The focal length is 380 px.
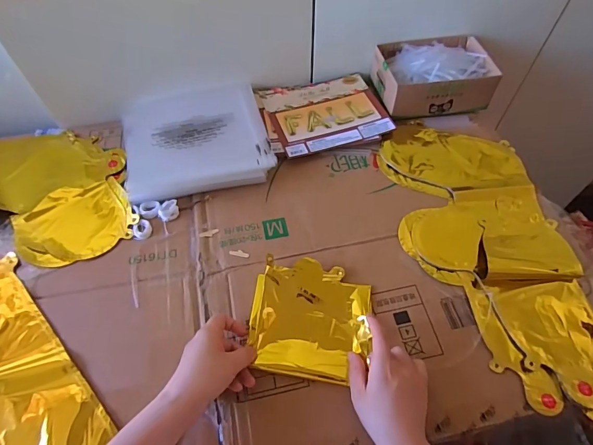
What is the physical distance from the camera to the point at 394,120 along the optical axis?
657mm

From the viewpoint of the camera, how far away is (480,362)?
450 mm

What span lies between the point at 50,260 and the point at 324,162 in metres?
0.417

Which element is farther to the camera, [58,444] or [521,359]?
[521,359]

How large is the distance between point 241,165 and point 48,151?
1.050ft

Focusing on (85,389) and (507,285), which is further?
(507,285)

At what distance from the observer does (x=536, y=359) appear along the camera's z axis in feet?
1.462

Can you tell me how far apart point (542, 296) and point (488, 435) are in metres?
0.304

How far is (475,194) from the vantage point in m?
0.574

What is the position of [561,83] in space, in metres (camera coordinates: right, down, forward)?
(0.817, -0.429, 1.174)

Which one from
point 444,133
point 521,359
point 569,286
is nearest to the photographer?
point 521,359

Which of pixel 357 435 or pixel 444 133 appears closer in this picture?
pixel 357 435

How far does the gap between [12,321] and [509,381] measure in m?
0.597

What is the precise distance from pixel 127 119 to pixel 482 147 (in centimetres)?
59.1

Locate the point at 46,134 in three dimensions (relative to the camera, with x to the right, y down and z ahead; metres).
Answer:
(-0.431, -0.151, 0.656)

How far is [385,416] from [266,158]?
1.252 ft

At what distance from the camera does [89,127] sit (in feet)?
2.192

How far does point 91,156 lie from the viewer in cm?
61.8

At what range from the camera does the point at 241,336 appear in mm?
457

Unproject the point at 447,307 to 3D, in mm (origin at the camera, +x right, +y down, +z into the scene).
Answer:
(192, 108, 484)

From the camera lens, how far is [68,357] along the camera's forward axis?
17.59 inches

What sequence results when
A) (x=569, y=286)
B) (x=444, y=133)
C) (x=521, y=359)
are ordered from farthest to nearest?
(x=444, y=133) → (x=569, y=286) → (x=521, y=359)

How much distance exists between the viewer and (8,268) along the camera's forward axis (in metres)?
0.510
